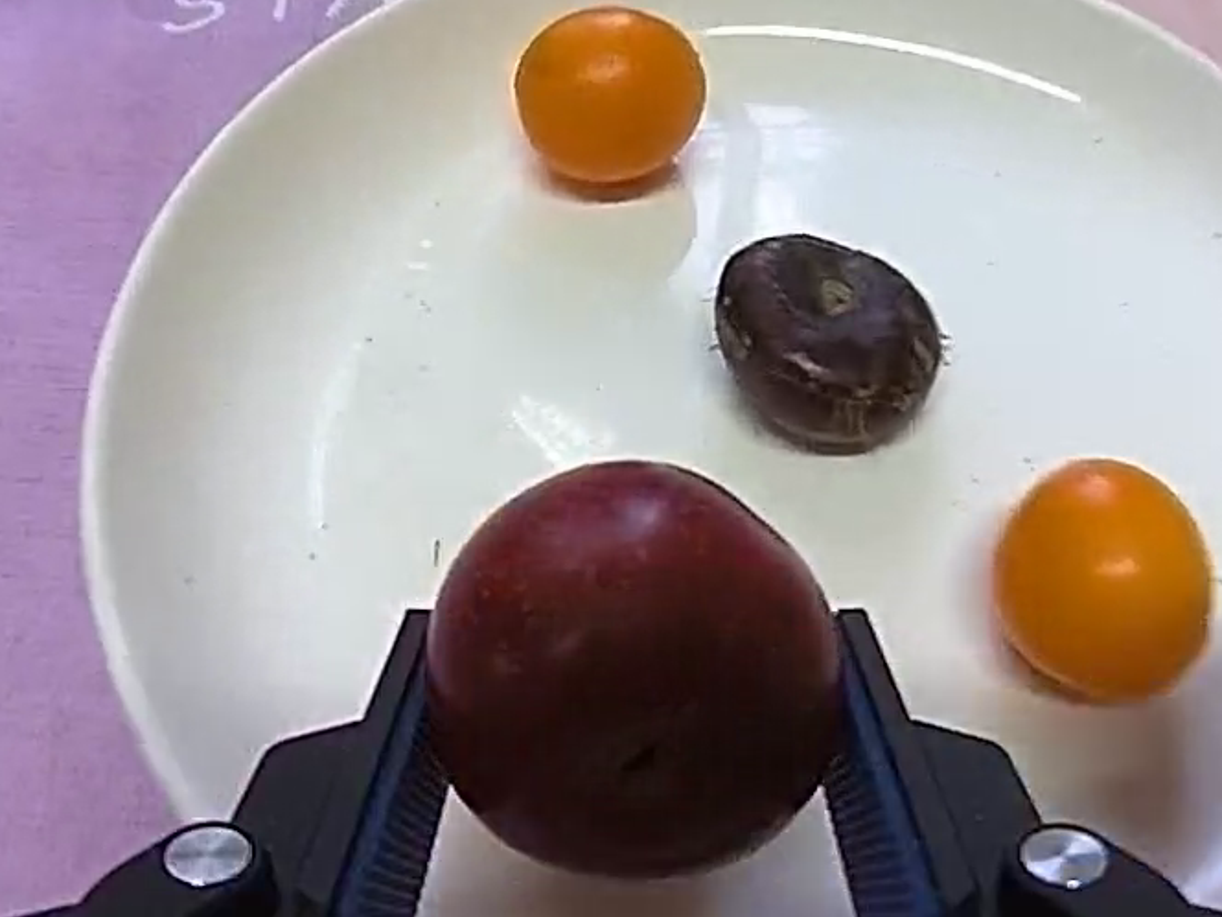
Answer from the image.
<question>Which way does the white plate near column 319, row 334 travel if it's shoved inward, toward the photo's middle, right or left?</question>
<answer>Right.</answer>
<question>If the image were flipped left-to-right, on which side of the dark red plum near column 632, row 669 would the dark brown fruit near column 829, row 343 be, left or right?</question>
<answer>Left.</answer>
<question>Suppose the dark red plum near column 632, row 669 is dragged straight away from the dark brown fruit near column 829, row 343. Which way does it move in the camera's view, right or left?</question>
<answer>Left.</answer>
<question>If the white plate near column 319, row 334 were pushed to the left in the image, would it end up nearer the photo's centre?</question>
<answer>No.</answer>
